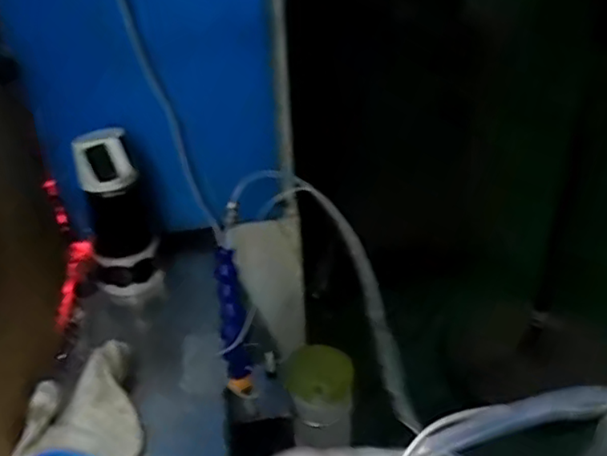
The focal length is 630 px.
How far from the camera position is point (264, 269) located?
88.6 cm

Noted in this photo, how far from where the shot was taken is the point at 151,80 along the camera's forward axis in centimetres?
73.5

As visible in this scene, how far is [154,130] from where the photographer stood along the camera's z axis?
771 millimetres

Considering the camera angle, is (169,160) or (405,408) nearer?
(405,408)

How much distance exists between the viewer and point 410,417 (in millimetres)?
495

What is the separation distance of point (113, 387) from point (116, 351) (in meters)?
0.048

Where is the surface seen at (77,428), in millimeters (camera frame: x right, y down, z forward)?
(-219, 194, 614)

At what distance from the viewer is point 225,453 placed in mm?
601

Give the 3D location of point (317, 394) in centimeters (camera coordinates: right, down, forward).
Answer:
(1.5, 18.1, 69.2)

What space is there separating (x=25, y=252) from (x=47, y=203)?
112 millimetres

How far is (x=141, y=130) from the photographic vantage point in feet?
2.525

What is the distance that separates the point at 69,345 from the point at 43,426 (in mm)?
133

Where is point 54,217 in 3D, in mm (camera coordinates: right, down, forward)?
(-318, -14, 811)

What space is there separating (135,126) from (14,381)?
12.70 inches

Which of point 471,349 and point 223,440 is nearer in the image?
point 223,440

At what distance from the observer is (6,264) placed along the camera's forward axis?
63.7 centimetres

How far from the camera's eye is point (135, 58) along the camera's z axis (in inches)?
28.13

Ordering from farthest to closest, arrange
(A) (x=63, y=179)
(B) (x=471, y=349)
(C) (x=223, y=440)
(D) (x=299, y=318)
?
(B) (x=471, y=349) > (D) (x=299, y=318) > (A) (x=63, y=179) > (C) (x=223, y=440)

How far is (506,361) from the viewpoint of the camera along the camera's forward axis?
1.617 metres

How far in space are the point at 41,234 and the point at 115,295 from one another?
0.375 ft

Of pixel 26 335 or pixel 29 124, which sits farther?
pixel 29 124

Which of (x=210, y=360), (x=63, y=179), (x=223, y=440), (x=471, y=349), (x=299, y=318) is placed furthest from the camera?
(x=471, y=349)

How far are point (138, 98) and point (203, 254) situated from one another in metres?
0.230
